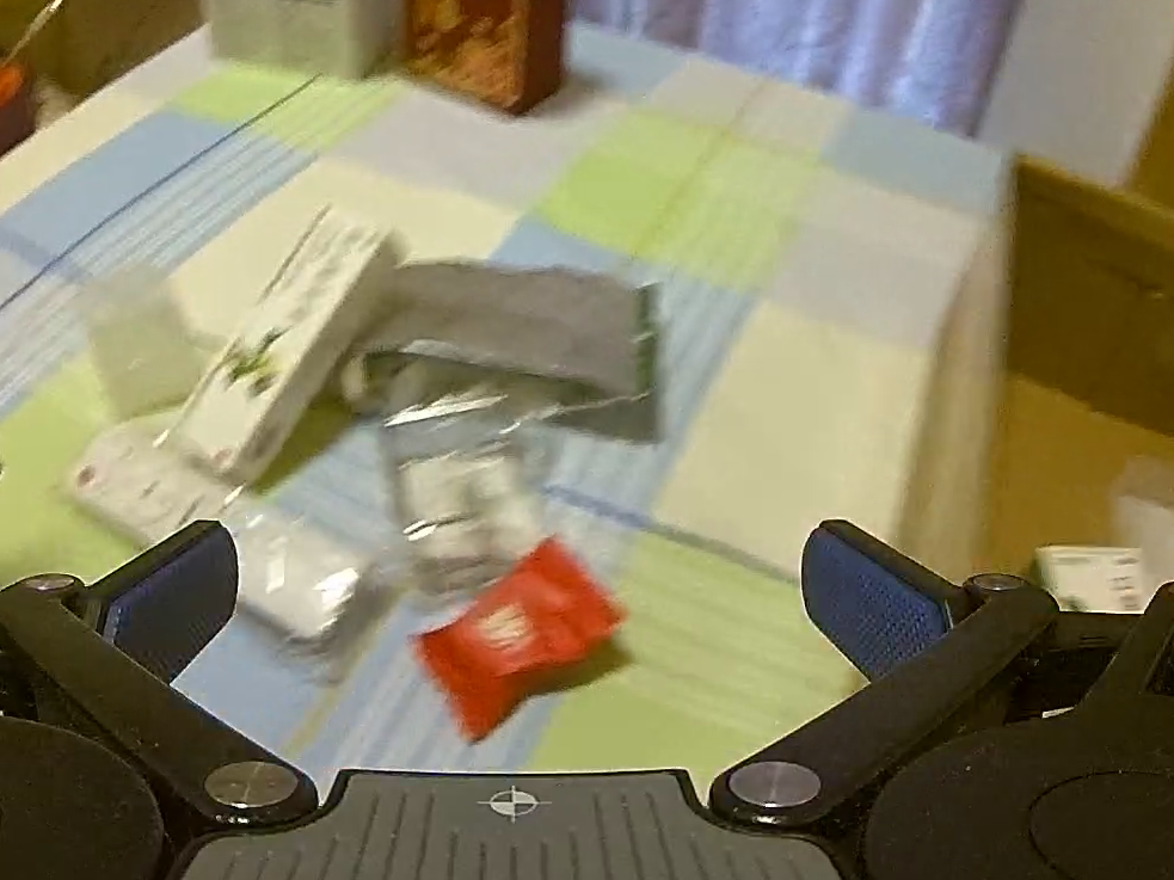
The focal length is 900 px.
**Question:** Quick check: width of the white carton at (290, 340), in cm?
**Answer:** 4.4 cm

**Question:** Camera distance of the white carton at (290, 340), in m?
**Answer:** 0.355 m

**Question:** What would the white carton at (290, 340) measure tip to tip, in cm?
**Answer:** 11.9 cm

